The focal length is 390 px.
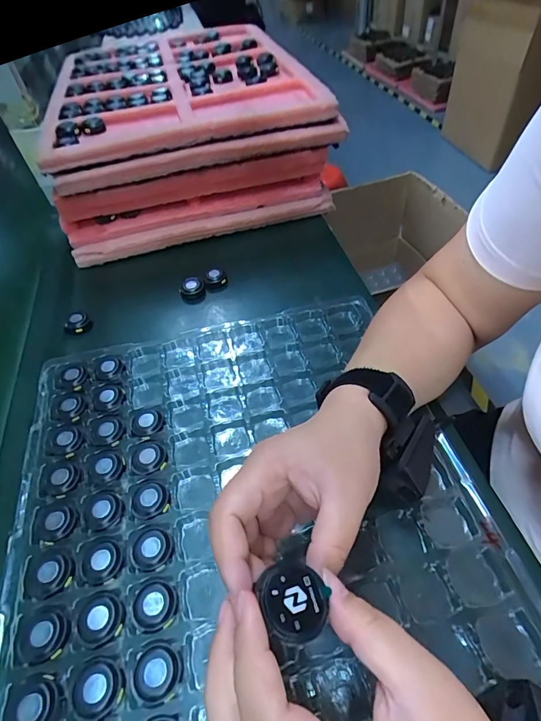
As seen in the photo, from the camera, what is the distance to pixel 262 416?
0.365 m

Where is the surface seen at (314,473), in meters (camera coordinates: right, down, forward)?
(0.024, 0.060, 0.210)

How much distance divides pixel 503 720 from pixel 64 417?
381 mm

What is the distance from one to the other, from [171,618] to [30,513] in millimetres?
144

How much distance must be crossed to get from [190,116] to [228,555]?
0.593 meters

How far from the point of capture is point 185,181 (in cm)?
52.1

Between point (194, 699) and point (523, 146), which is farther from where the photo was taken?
point (523, 146)

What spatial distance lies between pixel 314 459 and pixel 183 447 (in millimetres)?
180

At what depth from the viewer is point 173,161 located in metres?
0.494

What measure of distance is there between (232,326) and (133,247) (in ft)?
0.725

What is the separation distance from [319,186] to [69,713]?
0.603 metres

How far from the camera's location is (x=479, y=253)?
1.014 ft

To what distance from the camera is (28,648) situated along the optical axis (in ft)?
0.837

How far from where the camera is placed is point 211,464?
13.01 inches

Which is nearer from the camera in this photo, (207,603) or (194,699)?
(194,699)

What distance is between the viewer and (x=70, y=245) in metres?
0.550

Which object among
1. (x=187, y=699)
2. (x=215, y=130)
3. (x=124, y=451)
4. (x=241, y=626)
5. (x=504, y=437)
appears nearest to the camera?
(x=241, y=626)

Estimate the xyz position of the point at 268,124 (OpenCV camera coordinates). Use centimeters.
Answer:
(-0.3, -29.4, 49.0)

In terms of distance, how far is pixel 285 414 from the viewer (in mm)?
365

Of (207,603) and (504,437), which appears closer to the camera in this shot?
(207,603)

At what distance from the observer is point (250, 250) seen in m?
0.578

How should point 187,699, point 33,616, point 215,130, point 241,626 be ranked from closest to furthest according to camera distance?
1. point 241,626
2. point 187,699
3. point 33,616
4. point 215,130

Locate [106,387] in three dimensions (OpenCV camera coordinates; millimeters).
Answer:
(-164, 27, 393)
